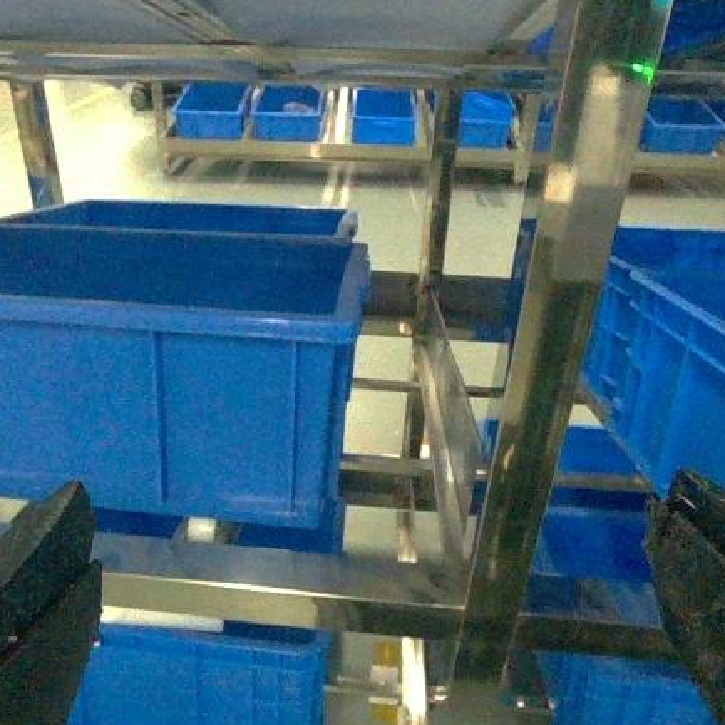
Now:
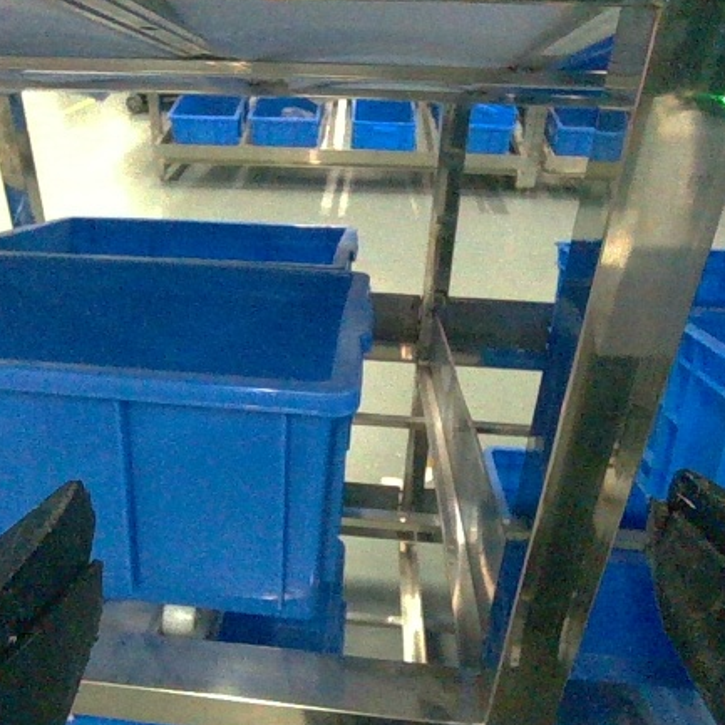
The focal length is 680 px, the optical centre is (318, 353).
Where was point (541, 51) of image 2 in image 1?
[510, 34]
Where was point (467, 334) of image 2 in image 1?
[460, 309]
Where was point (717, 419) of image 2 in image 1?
[672, 360]
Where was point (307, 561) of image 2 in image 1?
[313, 472]
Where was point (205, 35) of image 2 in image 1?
[228, 21]
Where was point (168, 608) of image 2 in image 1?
[192, 521]
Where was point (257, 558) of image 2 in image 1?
[269, 472]
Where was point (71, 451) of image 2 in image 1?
[111, 378]
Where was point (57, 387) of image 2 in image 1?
[102, 319]
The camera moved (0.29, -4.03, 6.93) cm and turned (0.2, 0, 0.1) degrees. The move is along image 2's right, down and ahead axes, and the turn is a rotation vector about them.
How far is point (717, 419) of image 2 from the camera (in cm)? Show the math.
Same point in image 1: (672, 360)
Lens distortion: small
Corrected for the turn = (672, 360) rotated by (-0.2, 0, -0.1) degrees = (672, 362)
Shift in y = 362 − 419 = -57 px
Pixels from centre = 362 − 353 = 9 px
Depth = (focal length × move down − pixels from centre × move ahead) ÷ shift = (680 × (-4.03) − 9 × 6.93) ÷ (-57) = (-2740.4 − 62.37) ÷ (-57) = -2802.77 ÷ (-57) = 49.2 cm
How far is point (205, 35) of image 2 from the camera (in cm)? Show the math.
Same point in image 1: (228, 21)
Lens distortion: small
Corrected for the turn = (228, 21) rotated by (-0.2, 0, -0.1) degrees = (228, 24)
Shift in x = 228 − 205 = 23 px
Pixels from centre = 228 − 318 = -90 px
Depth = (focal length × move right − pixels from centre × move ahead) ÷ shift = (680 × 0.29 − (-90) × 6.93) ÷ 23 = (197.2 − (-623.7)) ÷ 23 = 820.9 ÷ 23 = 35.7 cm
